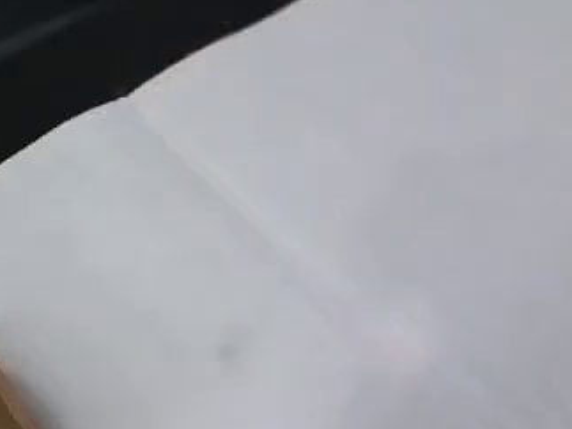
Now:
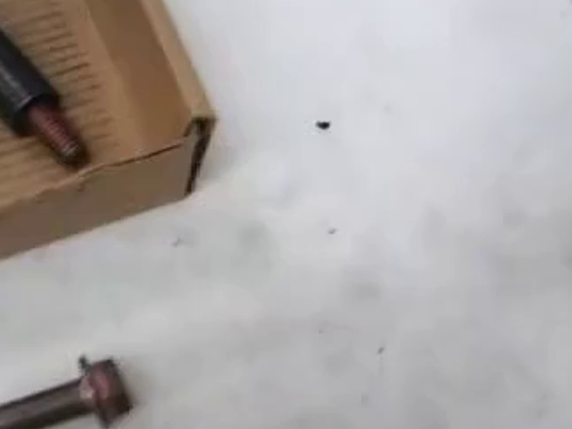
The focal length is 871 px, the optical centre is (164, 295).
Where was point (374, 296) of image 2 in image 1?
out of view
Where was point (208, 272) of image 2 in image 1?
out of view
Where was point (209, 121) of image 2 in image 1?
out of view
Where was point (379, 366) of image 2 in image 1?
out of view
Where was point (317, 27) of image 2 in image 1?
out of view
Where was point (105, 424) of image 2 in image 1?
out of view
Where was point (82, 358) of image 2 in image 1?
out of view
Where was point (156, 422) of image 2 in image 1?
out of view
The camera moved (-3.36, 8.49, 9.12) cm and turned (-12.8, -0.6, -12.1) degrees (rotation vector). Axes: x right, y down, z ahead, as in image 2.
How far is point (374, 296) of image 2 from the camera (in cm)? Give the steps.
Same point in image 1: out of view, so can't triangulate
Estimated depth: about 24.9 cm
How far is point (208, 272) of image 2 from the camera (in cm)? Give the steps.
Same point in image 1: out of view, so can't triangulate
Estimated depth: about 25.0 cm
